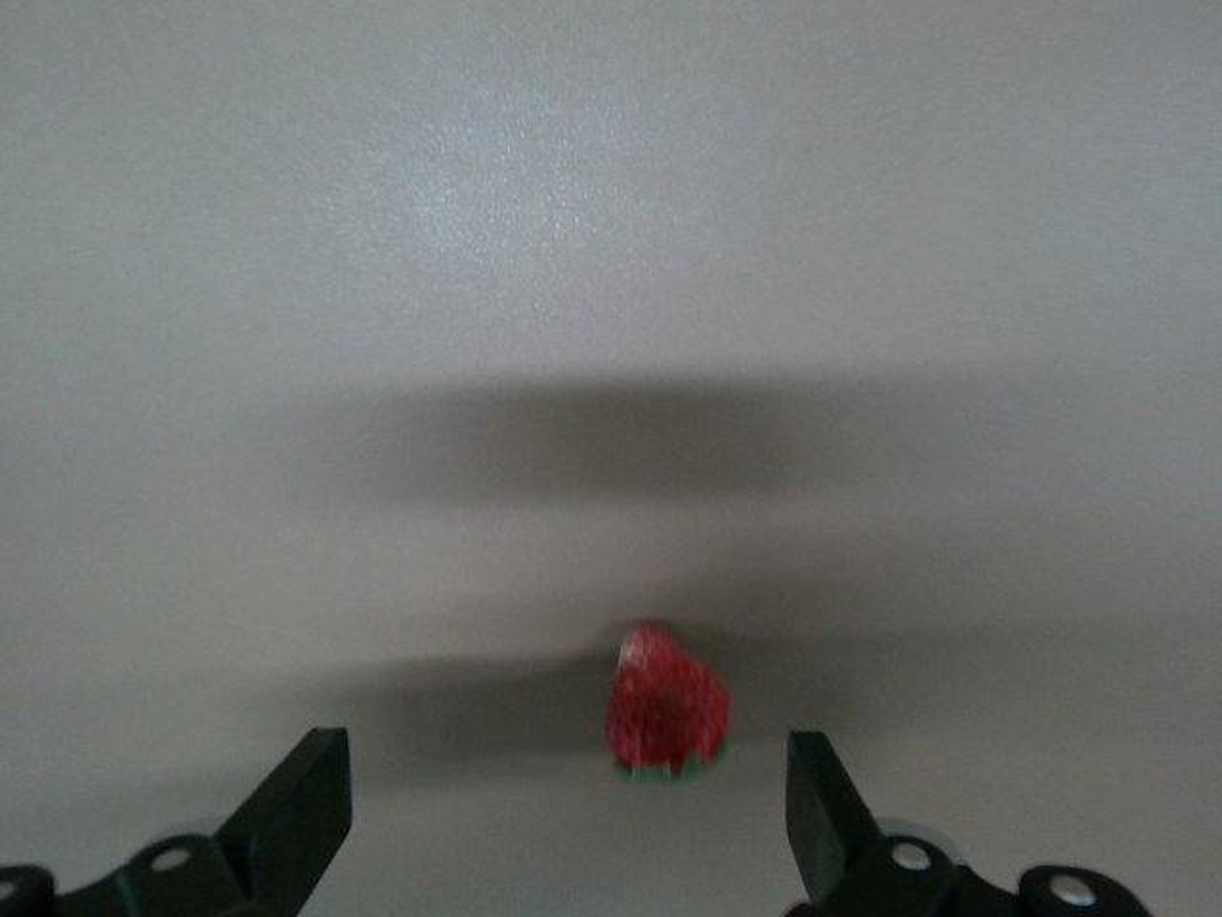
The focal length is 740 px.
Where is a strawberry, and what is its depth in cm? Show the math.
Position in the image: (669, 707)
Edges: (654, 769), (682, 648)
Apparent size = √((682 - 654)² + (769 - 648)²) = 124 px
Real size ≈ 2.9 cm
Depth = focal length · real size / apparent size = 740 · 2.9 / 124 = 17.3 cm
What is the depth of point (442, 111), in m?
0.166
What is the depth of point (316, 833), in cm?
13.4
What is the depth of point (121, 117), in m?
0.165
